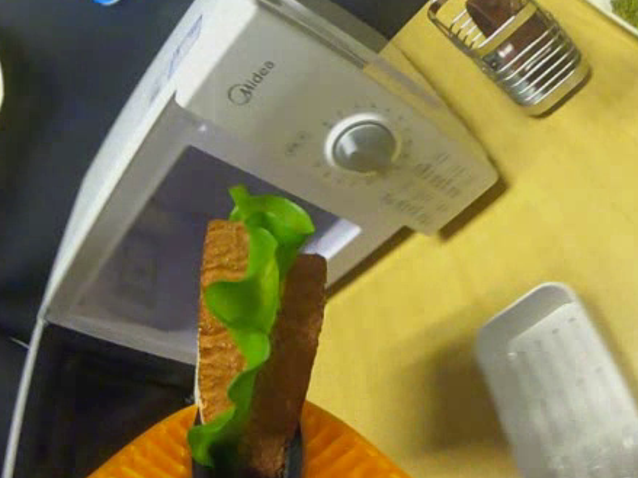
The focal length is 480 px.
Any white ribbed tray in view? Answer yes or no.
yes
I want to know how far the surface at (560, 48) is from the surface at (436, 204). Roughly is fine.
About 17cm.
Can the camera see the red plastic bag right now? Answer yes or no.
no
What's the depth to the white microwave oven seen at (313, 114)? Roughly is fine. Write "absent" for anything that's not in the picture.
Approximately 26cm.
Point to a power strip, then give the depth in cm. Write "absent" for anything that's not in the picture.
absent
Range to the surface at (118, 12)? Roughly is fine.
Depth: 50cm.
